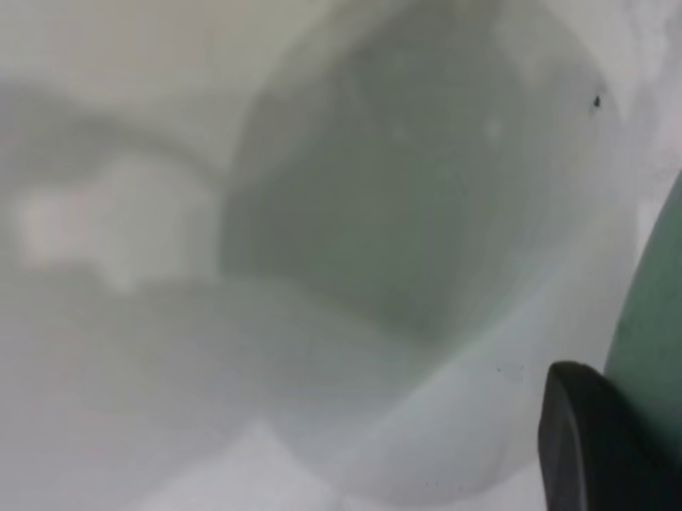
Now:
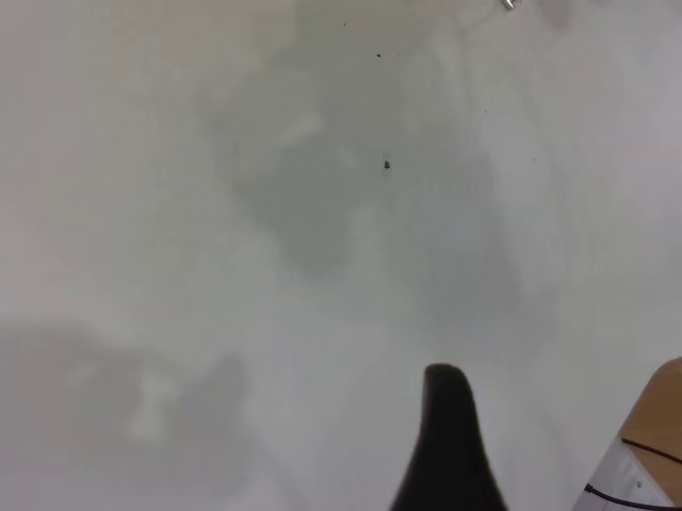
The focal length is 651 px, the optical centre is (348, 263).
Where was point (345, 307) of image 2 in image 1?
[502, 274]
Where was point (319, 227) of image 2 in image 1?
[503, 158]
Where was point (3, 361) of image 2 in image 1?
[66, 224]
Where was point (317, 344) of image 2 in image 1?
[459, 313]
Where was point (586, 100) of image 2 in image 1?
out of view
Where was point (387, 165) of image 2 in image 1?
[597, 102]
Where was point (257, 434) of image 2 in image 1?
[363, 414]
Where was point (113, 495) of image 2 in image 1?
[169, 459]
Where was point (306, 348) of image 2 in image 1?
[446, 315]
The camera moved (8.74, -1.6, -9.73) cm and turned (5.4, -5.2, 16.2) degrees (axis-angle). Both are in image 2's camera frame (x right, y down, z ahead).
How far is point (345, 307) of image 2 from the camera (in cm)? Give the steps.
Match in image 1: (502, 274)
Lens distortion: small
Corrected for the turn = (502, 274) rotated by (-5.4, 5.2, -16.2) degrees = (571, 283)
Disparity in x = 571 - 345 = 226 px
Pixels from centre = 571 - 348 = 223 px
Depth = (focal length * move right - pixels from centre * move ahead) / disparity = (651 * 8.74 - 223 * (-9.73)) / 226 = (5689.74 - (-2169.79)) / 226 = 7859.53 / 226 = 34.8 cm
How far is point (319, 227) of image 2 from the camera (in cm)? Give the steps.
Match in image 1: (503, 158)
Lens distortion: small
Corrected for the turn = (503, 158) rotated by (-5.4, 5.2, -16.2) degrees = (536, 170)
Disparity in x = 536 - 319 = 217 px
Pixels from centre = 536 - 348 = 188 px
Depth = (focal length * move right - pixels from centre * move ahead) / disparity = (651 * 8.74 - 188 * (-9.73)) / 217 = (5689.74 - (-1829.24)) / 217 = 7518.98 / 217 = 34.6 cm
